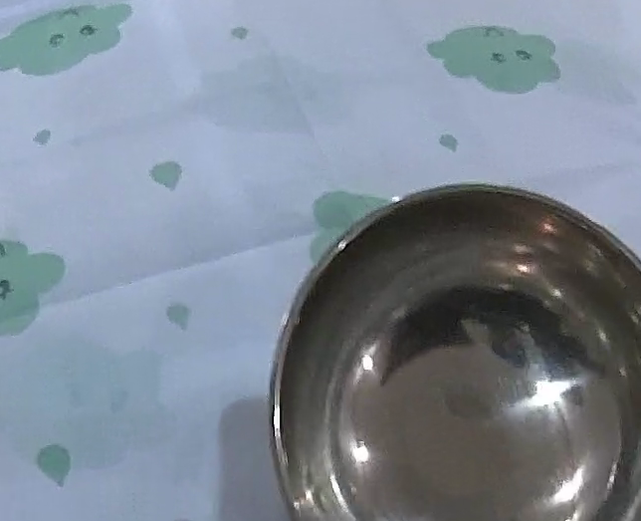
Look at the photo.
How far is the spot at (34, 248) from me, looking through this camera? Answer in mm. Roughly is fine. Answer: Roughly 210 mm from the viewpoint.
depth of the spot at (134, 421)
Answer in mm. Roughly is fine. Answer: About 188 mm.
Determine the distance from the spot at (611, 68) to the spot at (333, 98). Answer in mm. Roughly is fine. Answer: That's roughly 155 mm.
